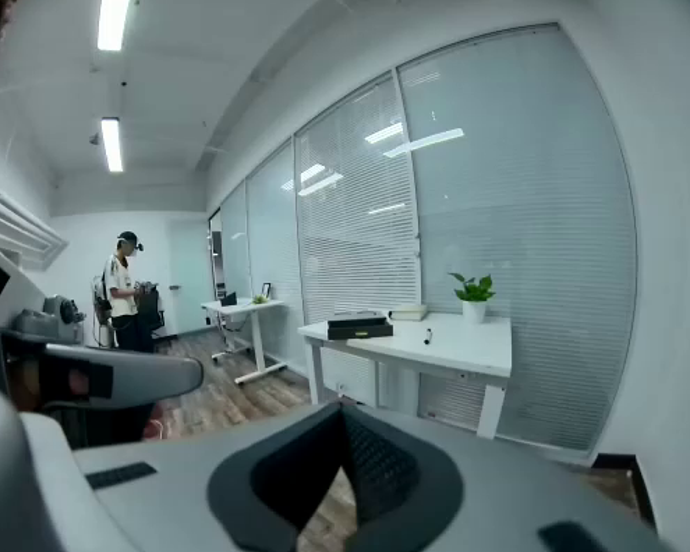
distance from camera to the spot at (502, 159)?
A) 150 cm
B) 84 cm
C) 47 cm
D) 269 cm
B

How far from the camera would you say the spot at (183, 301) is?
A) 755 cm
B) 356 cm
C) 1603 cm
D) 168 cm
B

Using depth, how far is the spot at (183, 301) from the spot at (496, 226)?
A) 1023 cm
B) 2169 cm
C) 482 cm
C

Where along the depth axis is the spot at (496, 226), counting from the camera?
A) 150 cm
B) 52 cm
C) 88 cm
C

